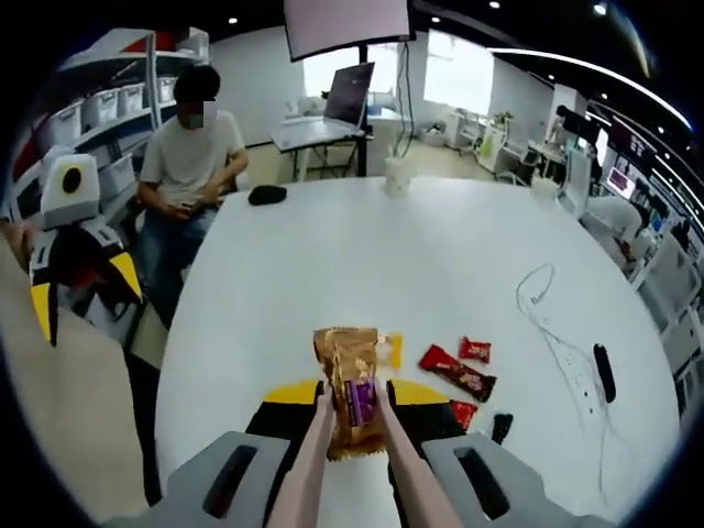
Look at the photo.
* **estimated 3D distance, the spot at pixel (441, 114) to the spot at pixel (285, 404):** 5.33 m.
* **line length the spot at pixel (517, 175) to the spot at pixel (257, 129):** 4.64 m.
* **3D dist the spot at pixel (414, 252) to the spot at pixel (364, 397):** 0.32 m.
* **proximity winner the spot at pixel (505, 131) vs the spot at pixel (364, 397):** The spot at pixel (364, 397).
